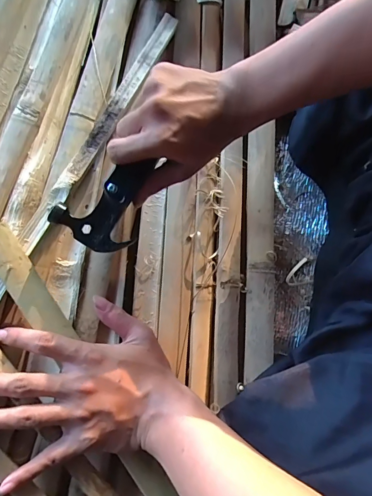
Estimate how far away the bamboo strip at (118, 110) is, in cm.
35.9
